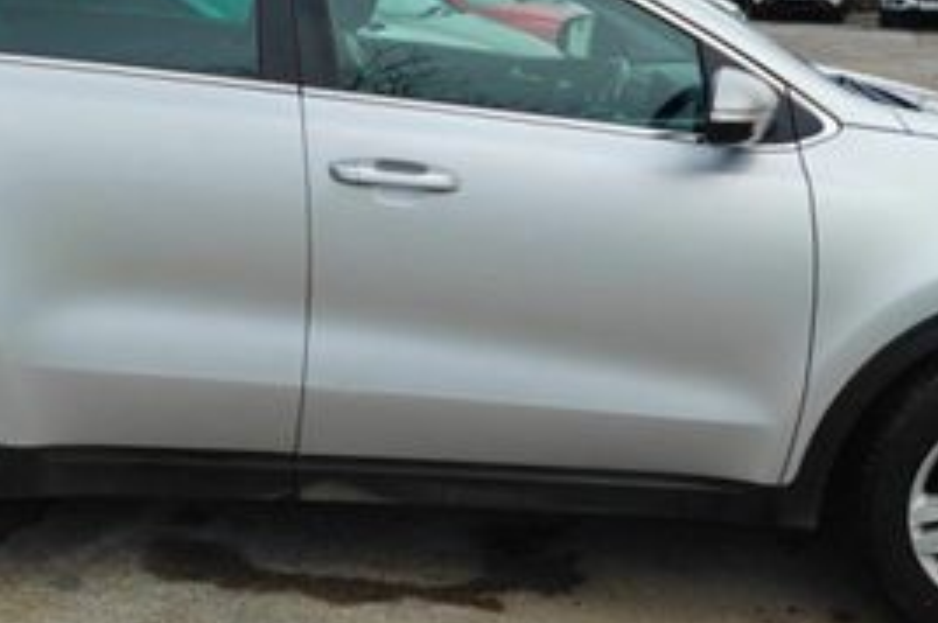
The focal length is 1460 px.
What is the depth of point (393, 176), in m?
2.896
